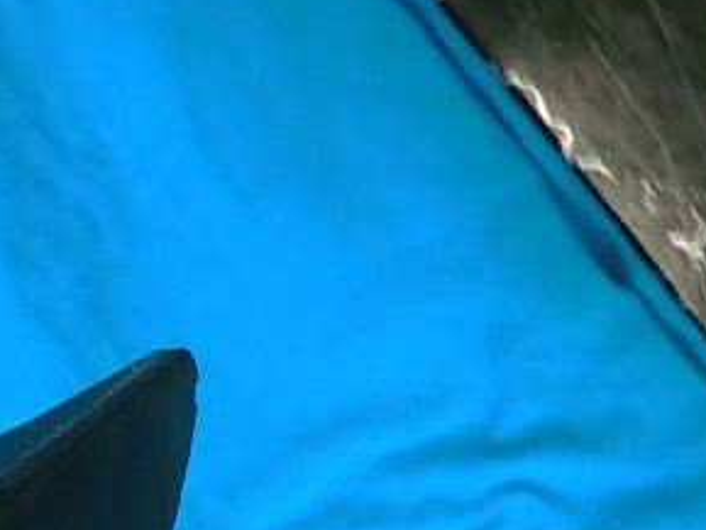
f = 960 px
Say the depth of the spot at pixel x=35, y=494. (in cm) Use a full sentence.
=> The depth of the spot at pixel x=35, y=494 is 10 centimeters.
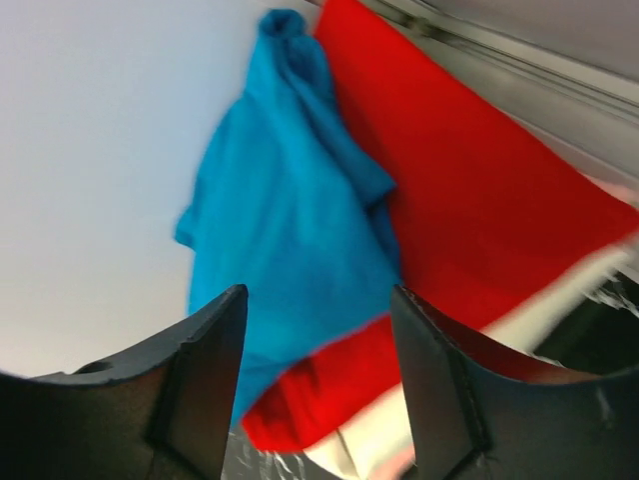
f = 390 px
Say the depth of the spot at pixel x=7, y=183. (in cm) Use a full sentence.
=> The depth of the spot at pixel x=7, y=183 is 25 centimeters.
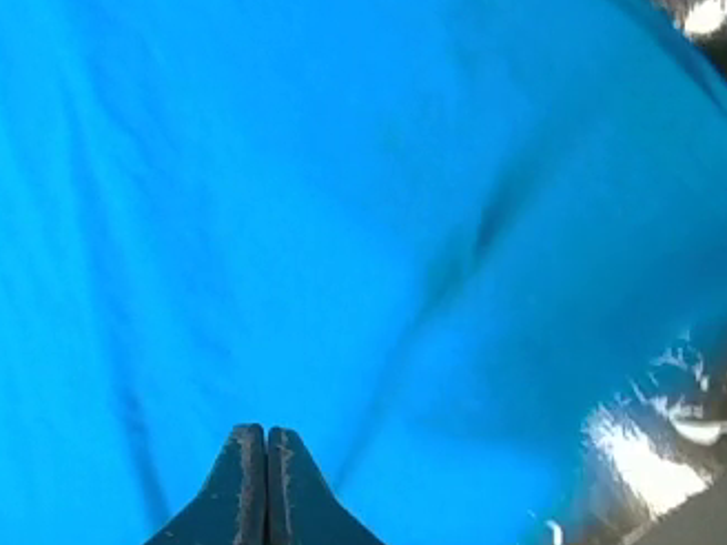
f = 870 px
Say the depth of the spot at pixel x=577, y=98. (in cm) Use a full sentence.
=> The depth of the spot at pixel x=577, y=98 is 25 centimeters.
